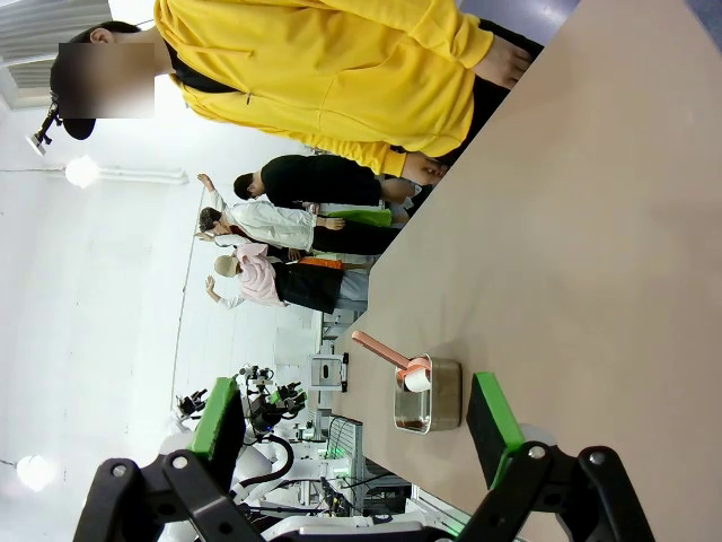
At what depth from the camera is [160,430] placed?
4087 mm

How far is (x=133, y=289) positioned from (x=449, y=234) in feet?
15.419

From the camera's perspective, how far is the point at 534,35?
1.768m

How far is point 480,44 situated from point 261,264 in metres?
2.743

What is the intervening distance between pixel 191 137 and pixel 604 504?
16.284ft

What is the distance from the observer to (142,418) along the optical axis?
4060mm

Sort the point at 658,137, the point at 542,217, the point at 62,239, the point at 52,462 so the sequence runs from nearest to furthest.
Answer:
the point at 658,137
the point at 542,217
the point at 52,462
the point at 62,239

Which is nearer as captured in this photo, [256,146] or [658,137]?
[658,137]

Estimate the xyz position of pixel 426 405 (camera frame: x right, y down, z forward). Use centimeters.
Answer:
(12.0, 23.5, 72.6)

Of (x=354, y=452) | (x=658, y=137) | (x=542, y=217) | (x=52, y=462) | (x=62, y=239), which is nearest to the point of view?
(x=658, y=137)

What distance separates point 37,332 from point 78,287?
800 millimetres

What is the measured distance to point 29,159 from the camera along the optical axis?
13.726ft

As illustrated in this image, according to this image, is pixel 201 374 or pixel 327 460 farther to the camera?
pixel 201 374

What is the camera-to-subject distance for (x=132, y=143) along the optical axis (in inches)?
167.88

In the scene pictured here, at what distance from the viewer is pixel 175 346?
4.418 m

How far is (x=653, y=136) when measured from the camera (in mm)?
285

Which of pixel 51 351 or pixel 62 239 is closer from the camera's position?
pixel 51 351

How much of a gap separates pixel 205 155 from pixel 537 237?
4.824m

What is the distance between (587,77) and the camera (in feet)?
1.232

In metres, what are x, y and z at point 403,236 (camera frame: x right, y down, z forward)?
(0.104, -0.105, 1.024)

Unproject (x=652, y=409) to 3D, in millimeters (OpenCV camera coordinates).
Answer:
(236, 106, 262)

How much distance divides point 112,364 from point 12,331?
1.496m

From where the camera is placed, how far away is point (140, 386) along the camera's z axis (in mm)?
4157
